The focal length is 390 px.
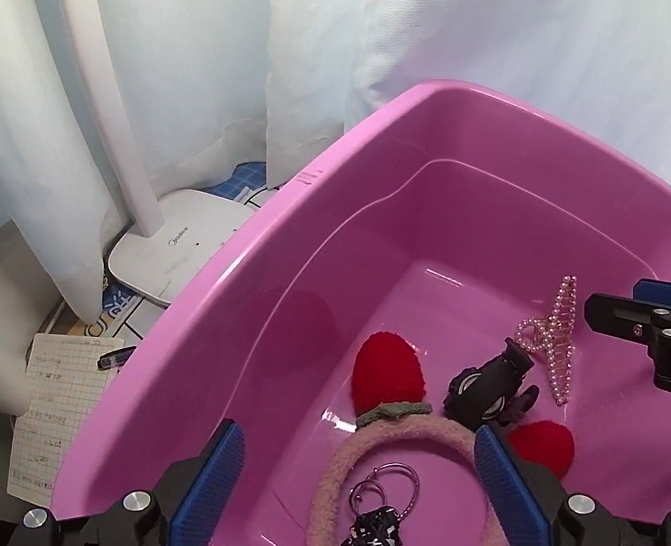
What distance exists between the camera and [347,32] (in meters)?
0.282

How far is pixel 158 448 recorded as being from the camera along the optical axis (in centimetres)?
12.6

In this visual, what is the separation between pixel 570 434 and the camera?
0.249 metres

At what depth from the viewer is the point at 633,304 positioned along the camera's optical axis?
0.429ft

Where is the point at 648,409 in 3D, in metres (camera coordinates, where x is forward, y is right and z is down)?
(0.181, 0.208, 0.083)

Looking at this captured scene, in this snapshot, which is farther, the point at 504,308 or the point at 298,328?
the point at 504,308

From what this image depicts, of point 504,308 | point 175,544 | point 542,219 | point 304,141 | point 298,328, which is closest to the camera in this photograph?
point 175,544

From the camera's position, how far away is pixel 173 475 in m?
0.081

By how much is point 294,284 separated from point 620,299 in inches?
6.11

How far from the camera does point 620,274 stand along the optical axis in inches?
10.19

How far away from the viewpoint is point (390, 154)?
227mm

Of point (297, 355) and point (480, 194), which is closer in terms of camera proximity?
point (297, 355)

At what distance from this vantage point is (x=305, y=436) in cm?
27.5

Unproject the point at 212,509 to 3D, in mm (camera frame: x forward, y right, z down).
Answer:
(81, -33, 59)

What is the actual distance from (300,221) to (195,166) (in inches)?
11.69

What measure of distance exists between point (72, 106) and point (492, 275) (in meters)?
0.420

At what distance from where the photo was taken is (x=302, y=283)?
0.646 ft

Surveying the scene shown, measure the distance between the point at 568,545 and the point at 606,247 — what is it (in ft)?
0.919

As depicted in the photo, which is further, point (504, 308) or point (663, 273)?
point (504, 308)

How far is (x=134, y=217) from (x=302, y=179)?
0.287 m

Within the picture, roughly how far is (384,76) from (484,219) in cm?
15.0

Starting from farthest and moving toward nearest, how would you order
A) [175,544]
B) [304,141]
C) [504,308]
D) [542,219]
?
[304,141] > [504,308] > [542,219] > [175,544]

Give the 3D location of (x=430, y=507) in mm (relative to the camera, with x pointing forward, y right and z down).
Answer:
(243, 70, 174)
